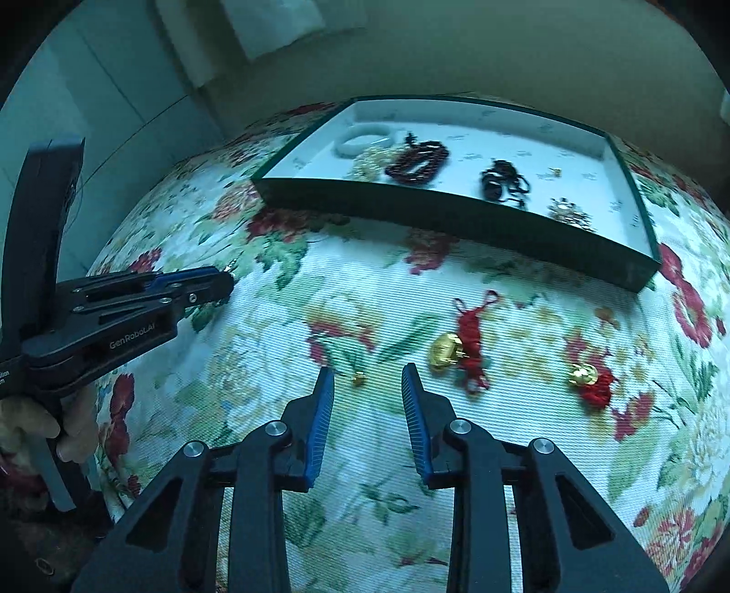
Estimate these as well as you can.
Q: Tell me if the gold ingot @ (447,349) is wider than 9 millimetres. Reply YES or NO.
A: YES.
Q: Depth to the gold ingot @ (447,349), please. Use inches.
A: 5.4 inches.
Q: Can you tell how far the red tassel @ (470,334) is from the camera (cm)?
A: 13.6 centimetres.
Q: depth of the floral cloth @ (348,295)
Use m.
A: 0.174 metres.
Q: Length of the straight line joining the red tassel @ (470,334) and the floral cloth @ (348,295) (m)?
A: 0.078 metres.
